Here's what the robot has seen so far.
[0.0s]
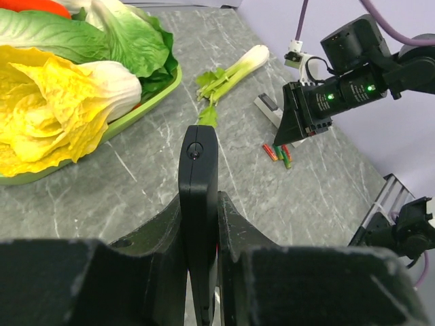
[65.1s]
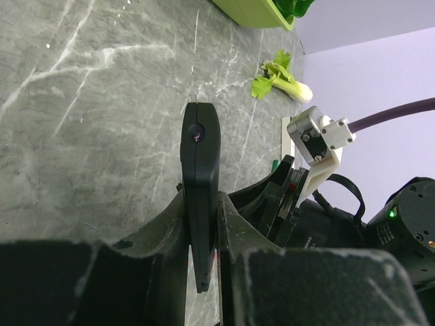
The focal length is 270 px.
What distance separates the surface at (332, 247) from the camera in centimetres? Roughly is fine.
about 23cm
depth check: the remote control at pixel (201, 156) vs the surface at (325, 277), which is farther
the remote control at pixel (201, 156)
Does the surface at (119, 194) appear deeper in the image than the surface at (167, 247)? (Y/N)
Y
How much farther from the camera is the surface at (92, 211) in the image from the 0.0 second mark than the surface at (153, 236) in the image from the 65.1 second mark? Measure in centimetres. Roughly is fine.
28cm
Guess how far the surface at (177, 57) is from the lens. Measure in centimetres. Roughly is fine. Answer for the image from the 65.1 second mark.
about 29cm
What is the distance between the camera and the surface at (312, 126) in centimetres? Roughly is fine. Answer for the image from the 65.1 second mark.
about 20cm
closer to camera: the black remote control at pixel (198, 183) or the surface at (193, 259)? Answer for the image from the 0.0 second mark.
the black remote control at pixel (198, 183)
